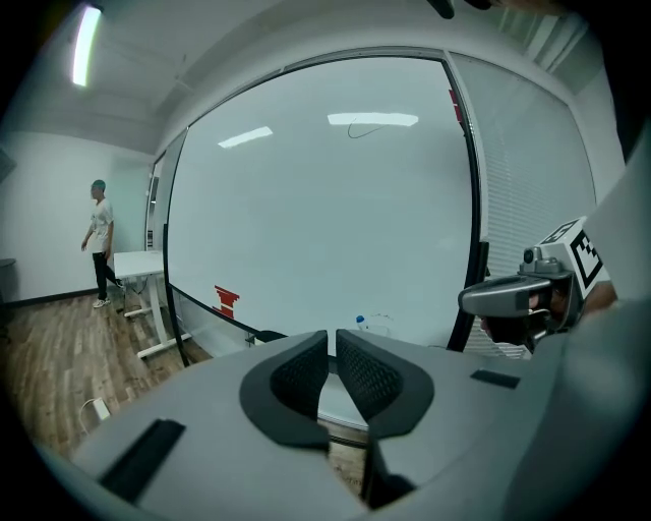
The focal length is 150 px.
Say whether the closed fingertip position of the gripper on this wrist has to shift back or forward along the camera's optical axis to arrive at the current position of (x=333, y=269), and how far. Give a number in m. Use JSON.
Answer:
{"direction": "forward", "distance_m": 0.220}

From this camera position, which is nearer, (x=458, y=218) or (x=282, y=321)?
(x=458, y=218)

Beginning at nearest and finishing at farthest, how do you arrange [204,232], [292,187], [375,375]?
[375,375]
[292,187]
[204,232]

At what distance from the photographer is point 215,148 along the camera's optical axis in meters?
0.430

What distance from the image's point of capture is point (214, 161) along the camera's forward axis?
43.2 cm

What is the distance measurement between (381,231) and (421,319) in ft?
0.662

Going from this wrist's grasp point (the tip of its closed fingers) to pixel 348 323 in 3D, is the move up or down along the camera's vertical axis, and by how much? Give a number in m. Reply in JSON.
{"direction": "down", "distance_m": 0.090}

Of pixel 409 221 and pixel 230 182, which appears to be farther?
pixel 230 182

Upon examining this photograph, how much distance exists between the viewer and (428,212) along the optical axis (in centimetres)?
26.4

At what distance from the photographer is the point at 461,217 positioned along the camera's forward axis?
9.61 inches

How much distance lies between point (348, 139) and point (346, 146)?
0.017 metres

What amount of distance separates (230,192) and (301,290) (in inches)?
14.69

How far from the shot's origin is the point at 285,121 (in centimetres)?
33.9

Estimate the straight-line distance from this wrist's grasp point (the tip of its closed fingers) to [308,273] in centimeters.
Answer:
24.4

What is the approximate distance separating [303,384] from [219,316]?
56.7 cm

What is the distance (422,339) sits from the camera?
28.1 centimetres

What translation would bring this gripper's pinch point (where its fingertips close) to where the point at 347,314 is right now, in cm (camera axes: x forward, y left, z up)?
(21.8, -3.5, -7.1)

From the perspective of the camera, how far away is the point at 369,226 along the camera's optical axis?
0.988 ft

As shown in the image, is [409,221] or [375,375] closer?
[375,375]

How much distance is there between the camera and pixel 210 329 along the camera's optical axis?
1007 mm

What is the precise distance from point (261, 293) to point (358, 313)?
0.258m

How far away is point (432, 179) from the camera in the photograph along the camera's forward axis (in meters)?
0.255

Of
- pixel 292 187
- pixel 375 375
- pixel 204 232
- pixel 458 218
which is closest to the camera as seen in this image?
pixel 375 375

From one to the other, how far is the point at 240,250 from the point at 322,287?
264 millimetres

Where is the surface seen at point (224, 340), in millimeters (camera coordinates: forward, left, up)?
(954, 786, -618)

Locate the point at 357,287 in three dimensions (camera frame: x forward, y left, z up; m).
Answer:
(0.317, -0.062, -0.060)

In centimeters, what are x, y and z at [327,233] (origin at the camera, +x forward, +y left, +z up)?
(32.8, 0.2, 5.5)
